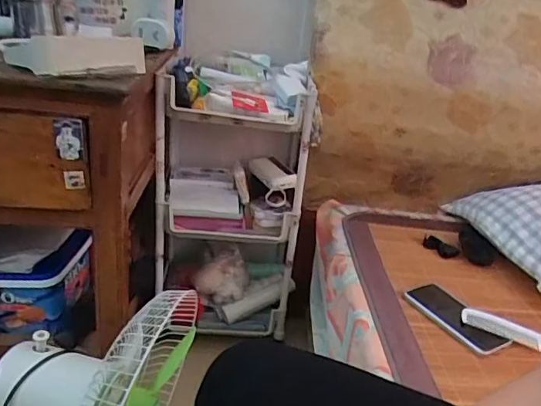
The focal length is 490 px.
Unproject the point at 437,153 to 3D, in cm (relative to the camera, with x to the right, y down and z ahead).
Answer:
(38.1, -11.1, 110.9)

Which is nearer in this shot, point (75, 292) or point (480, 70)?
point (75, 292)

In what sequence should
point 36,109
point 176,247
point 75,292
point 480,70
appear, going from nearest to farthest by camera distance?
1. point 36,109
2. point 75,292
3. point 480,70
4. point 176,247

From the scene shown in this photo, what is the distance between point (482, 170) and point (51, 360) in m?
0.946

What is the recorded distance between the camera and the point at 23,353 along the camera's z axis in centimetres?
60.2

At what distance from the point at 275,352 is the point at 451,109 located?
0.749 metres

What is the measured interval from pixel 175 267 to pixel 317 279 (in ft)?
1.137

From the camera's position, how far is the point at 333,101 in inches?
40.44

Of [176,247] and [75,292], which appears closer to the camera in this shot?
[75,292]

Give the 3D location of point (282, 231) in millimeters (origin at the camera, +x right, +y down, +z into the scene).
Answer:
(27, 60, 1047)

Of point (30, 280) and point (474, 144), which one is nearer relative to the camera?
point (30, 280)

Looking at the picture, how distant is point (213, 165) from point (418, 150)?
47.0cm

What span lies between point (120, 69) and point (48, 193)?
0.635 ft

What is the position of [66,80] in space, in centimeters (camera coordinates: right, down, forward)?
(-25.1, -15.1, 61.9)

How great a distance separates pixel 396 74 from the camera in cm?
105.2

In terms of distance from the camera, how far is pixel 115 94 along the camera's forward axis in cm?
64.2

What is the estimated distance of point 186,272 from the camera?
115.6cm

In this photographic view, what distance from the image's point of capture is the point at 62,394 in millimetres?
609

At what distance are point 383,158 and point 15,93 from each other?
30.32 inches

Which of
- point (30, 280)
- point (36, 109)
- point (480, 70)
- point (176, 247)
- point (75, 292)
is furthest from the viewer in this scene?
point (176, 247)

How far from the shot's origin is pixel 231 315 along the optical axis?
1144 mm

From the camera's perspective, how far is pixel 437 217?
117.2cm

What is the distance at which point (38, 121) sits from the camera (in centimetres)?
64.1
